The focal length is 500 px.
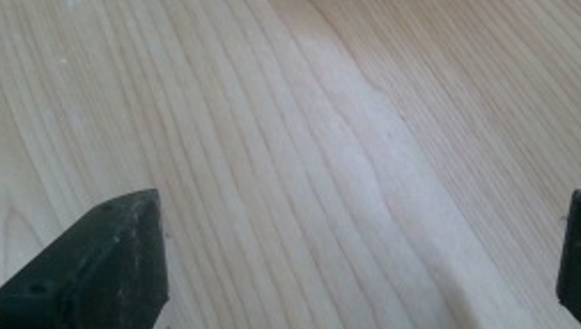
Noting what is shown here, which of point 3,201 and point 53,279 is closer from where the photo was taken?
point 53,279

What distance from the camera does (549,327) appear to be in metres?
0.136

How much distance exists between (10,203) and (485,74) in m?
0.167

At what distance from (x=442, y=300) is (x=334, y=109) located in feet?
0.235

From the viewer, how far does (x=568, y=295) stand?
9.1 centimetres

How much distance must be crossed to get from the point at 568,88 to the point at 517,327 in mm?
83

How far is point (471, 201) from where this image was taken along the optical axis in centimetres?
15.3

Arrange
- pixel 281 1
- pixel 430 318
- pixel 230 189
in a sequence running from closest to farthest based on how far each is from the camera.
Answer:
1. pixel 430 318
2. pixel 230 189
3. pixel 281 1

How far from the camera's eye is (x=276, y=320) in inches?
5.76

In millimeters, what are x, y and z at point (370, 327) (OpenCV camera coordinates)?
(24, 48, 142)

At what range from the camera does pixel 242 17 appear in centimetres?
19.1

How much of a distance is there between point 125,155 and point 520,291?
134 mm

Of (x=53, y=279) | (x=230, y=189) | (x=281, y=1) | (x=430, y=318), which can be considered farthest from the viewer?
(x=281, y=1)

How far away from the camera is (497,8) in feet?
0.592

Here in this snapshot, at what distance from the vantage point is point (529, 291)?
141 mm

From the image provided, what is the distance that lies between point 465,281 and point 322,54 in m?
0.092

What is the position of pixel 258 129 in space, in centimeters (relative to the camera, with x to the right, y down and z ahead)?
(-1.1, -1.1, 17.2)

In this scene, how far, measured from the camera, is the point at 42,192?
0.172 metres

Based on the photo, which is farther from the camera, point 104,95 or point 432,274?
point 104,95

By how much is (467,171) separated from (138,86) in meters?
0.118

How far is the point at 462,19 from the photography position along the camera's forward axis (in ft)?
0.591

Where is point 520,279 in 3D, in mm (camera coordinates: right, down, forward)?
(68, 34, 142)

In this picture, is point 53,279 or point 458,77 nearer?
point 53,279
